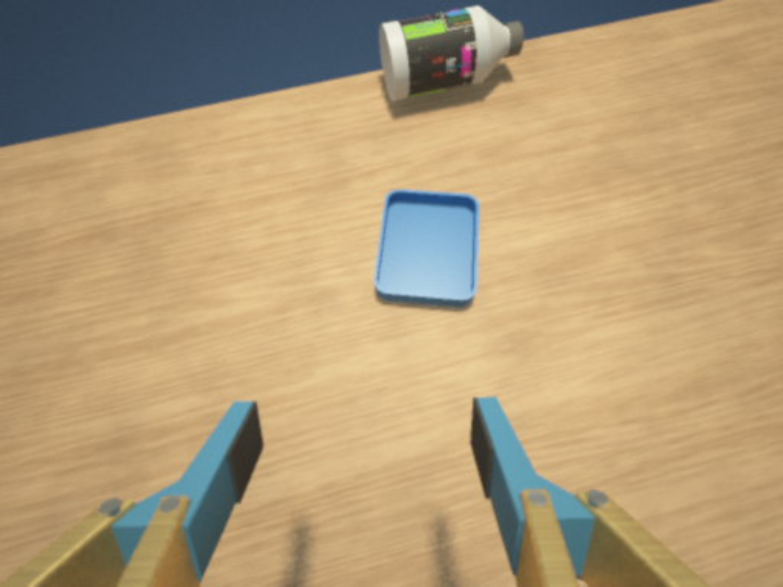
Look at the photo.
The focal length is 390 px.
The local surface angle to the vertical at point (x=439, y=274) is 90 degrees.
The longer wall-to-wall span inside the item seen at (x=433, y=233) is 98 mm.
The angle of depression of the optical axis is 67 degrees.
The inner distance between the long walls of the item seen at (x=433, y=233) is 79 mm.
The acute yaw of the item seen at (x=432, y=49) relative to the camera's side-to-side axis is 13 degrees.
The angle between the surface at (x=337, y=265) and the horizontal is 0 degrees.
